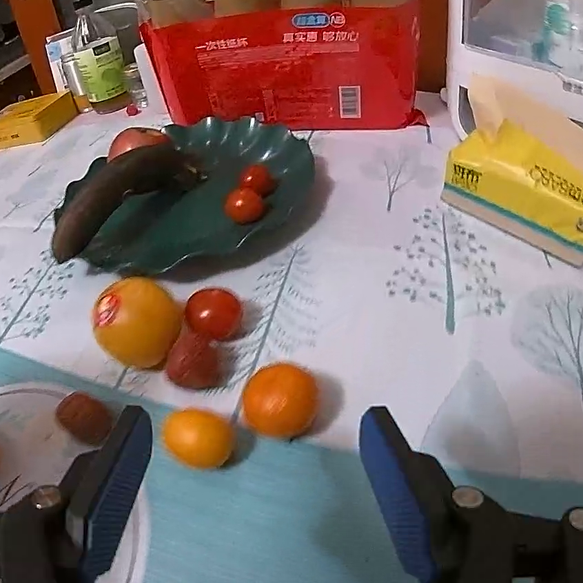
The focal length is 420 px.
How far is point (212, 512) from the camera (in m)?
0.19
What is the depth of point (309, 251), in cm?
31.0
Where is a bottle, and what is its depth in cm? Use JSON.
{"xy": [94, 45], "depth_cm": 51.9}
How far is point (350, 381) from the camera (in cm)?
23.4
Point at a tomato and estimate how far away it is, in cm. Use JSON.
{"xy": [213, 312], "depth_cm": 25.1}
